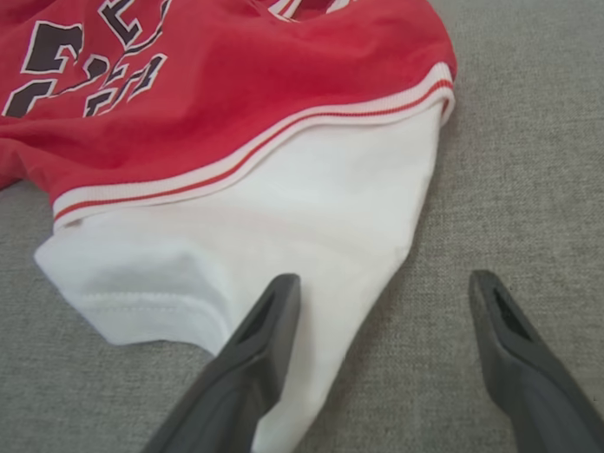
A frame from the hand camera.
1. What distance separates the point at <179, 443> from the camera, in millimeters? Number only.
69
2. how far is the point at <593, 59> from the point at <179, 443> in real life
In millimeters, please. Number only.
187
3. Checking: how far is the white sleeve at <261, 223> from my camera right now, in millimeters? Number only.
147
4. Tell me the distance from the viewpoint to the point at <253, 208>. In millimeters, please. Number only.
156
